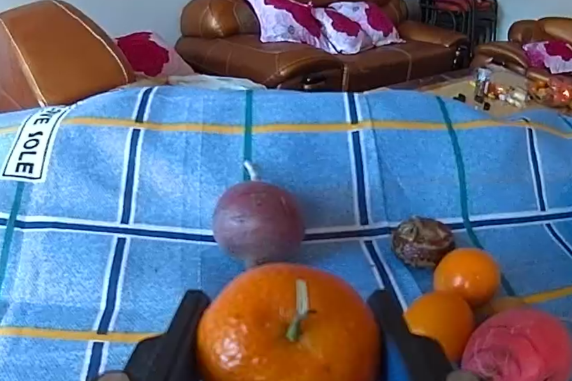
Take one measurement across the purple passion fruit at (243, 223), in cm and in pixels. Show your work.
Physical size: about 5.1 cm
Edge pixels: (211, 228), (302, 216)
Size in the image = sqrt((302 - 211)^2 + (228 - 216)^2) = 92 px
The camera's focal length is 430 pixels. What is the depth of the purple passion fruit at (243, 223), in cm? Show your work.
Distance = focal length * physical size / size in the image = 430 * 5.1 / 92 = 23.8 cm
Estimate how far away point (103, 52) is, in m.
1.050
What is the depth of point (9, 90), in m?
1.133
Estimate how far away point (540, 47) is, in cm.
286.8
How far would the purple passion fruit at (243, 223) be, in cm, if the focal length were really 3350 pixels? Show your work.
Distance = focal length * physical size / size in the image = 3350 * 5.1 / 92 = 185.7 cm
